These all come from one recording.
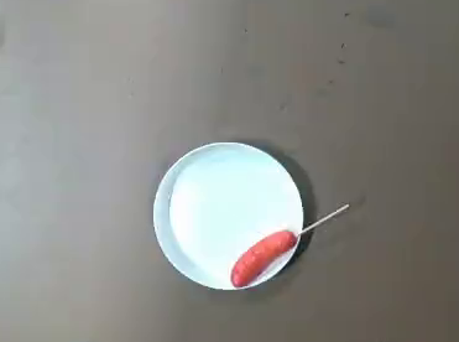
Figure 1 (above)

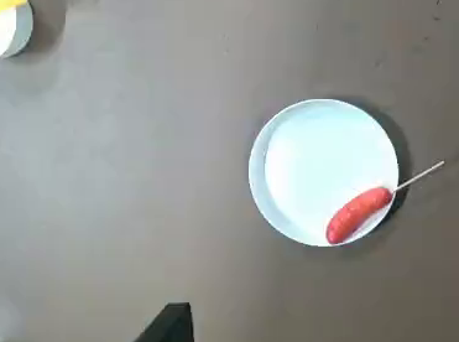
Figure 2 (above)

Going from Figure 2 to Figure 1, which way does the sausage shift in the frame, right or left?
left
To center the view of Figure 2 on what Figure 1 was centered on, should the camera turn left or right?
right
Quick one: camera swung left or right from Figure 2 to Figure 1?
right
